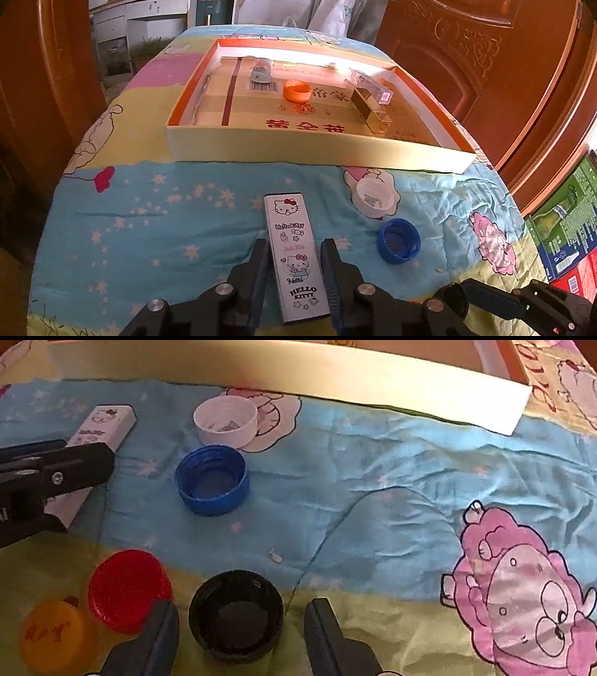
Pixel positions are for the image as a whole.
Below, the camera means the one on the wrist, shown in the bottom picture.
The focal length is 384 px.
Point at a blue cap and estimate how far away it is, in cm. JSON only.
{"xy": [212, 480], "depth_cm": 16.5}
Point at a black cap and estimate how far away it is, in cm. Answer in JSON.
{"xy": [237, 623], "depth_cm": 12.5}
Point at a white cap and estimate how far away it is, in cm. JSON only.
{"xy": [226, 422], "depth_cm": 18.1}
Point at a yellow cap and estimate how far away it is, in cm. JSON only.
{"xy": [57, 638], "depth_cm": 11.9}
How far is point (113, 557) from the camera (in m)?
0.135
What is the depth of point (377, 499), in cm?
15.2
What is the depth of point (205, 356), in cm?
19.6
